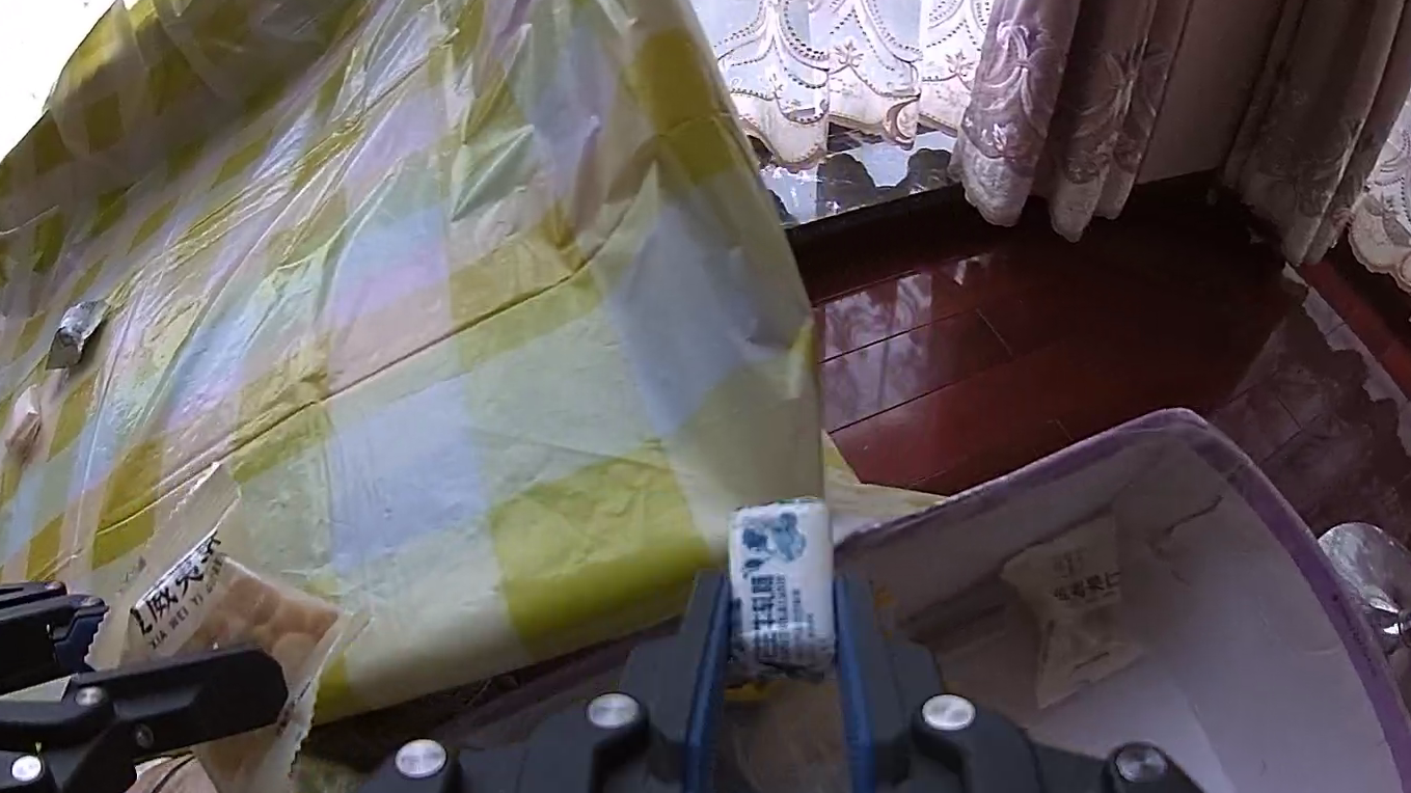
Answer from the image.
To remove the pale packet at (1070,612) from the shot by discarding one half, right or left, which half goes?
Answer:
right
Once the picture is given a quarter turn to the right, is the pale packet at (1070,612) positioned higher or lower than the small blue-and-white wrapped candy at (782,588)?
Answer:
lower
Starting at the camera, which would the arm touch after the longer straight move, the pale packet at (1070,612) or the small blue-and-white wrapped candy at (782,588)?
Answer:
the pale packet
